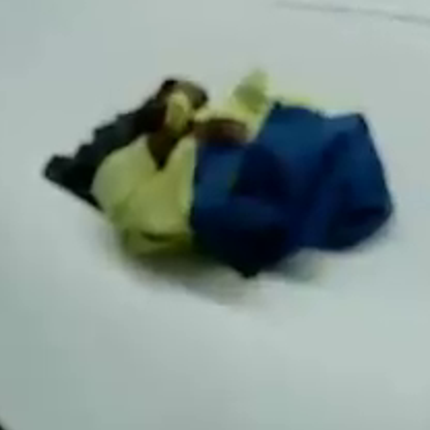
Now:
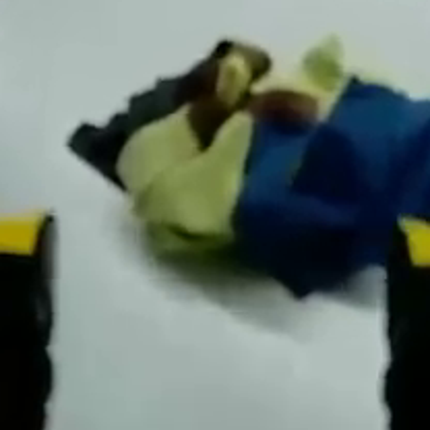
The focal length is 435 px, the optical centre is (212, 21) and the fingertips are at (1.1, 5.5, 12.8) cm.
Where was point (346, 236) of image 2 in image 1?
[281, 228]
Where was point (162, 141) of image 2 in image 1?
[127, 166]
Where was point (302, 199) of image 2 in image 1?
[242, 201]
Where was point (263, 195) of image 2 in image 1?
[210, 200]
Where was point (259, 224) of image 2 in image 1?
[210, 223]
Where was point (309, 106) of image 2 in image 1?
[239, 129]
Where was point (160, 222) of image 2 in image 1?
[132, 230]
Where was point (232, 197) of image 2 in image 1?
[186, 204]
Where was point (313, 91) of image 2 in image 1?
[243, 117]
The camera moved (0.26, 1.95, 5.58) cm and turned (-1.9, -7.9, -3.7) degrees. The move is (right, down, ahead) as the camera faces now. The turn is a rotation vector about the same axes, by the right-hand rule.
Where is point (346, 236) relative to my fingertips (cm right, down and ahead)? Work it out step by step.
In image 1: (281, 228)
Lens distortion: too large to triangulate
Depth ≈ 16.9 cm
Right of the camera ≈ 5.9 cm
Down from the camera ≈ 9.5 cm
From the fingertips = (right, down, depth) - fingertips = (5.9, 9.5, 16.9) - (1.1, 5.5, 12.8) = (4.8, 4.0, 4.1) cm
Is that point where the fingertips would close? no
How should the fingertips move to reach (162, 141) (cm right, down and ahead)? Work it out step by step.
In image 1: (127, 166)
Lens distortion: too large to triangulate
Depth ≈ 21.6 cm
Right of the camera ≈ -2.6 cm
Down from the camera ≈ 6.2 cm
From the fingertips = (right, down, depth) - fingertips = (-2.6, 6.2, 21.6) - (1.1, 5.5, 12.8) = (-3.7, 0.7, 8.8) cm
Is that point where the fingertips would close? no
